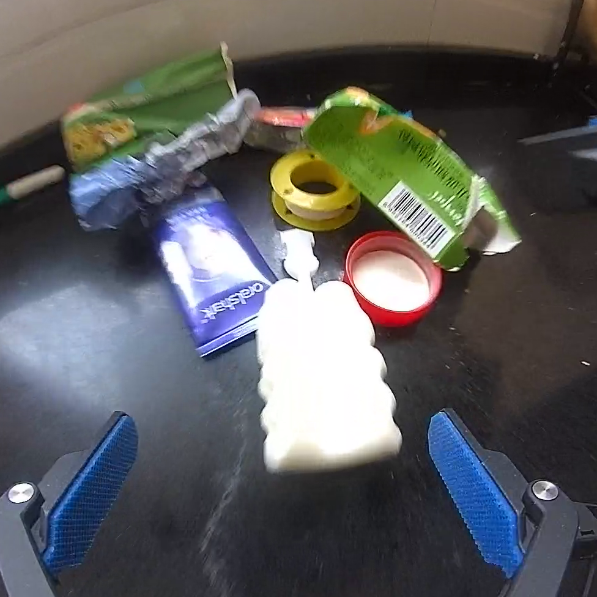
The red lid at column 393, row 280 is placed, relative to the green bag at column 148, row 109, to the right in this shot.
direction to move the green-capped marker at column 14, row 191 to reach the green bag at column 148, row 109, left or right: right
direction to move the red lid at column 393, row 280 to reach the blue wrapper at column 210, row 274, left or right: left
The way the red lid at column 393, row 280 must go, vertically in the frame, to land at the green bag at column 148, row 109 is up.
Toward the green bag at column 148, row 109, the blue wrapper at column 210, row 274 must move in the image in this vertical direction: up.
